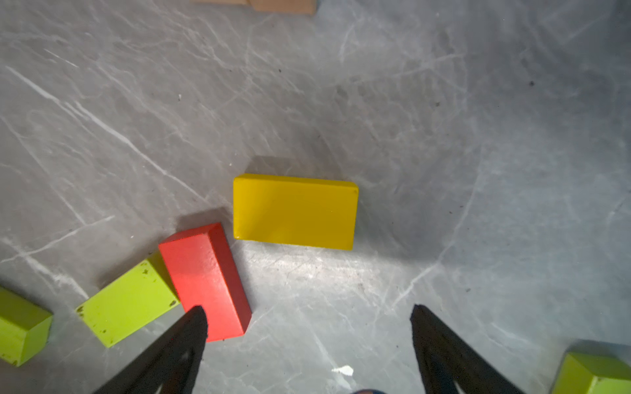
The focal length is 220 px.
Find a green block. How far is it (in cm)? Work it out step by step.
Position in the image: (134, 300)
Edge pixels: (116, 280), (146, 323)
Size in pixels = √((146 − 116)² + (323 − 280)²) = 52 px
True size ≈ 2.9 cm
Depth = focal length × true size / size in pixels = 220 × 2.9 / 52 = 12.3 cm
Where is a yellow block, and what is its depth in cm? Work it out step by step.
Position in the image: (296, 211)
Edge pixels: (234, 205), (355, 216)
Size in pixels = √((355 − 234)² + (216 − 205)²) = 121 px
True size ≈ 5.9 cm
Depth = focal length × true size / size in pixels = 220 × 5.9 / 121 = 10.7 cm
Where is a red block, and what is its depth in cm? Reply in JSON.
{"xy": [196, 251], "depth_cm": 11.5}
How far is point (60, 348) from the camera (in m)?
0.156
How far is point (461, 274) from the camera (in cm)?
12.3
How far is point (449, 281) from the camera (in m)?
0.125
